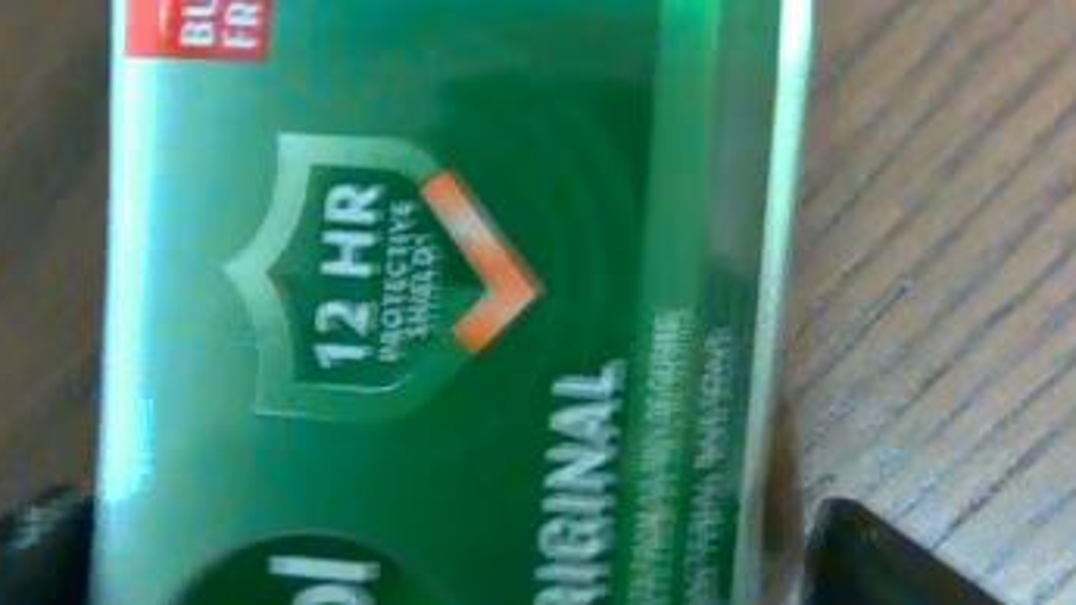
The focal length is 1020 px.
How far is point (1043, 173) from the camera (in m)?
0.101
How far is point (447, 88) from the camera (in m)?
0.076
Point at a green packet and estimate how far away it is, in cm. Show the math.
Position in the image: (460, 116)
Edge pixels: (107, 325), (777, 358)
Apparent span = √((777 - 107)² + (358 - 325)²) = 671 px
Actual span ≈ 5.2 cm
Distance = focal length × actual span / apparent span = 1020 × 5.2 / 671 = 7.9 cm
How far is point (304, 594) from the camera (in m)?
0.077
